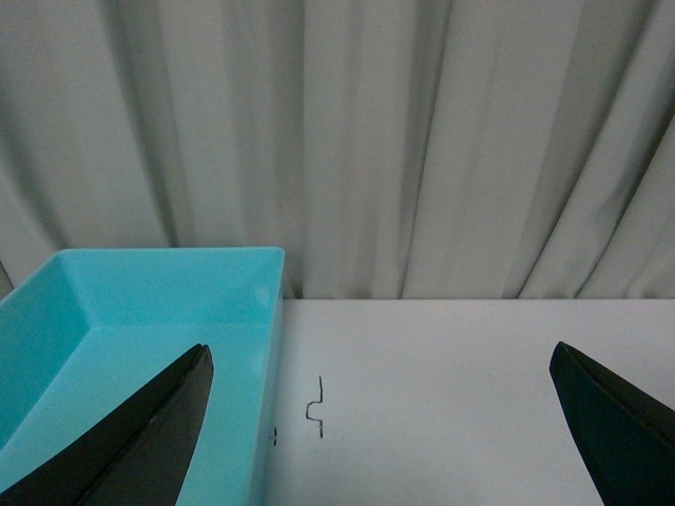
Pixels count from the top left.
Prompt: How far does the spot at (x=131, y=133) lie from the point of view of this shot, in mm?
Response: about 404 mm

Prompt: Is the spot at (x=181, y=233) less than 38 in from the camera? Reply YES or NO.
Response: YES

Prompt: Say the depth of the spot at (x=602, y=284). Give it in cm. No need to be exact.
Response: about 55 cm

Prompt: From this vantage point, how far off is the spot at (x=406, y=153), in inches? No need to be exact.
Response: about 17 in

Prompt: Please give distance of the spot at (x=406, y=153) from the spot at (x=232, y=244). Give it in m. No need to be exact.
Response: about 0.22 m

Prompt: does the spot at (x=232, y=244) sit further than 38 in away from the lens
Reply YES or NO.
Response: NO

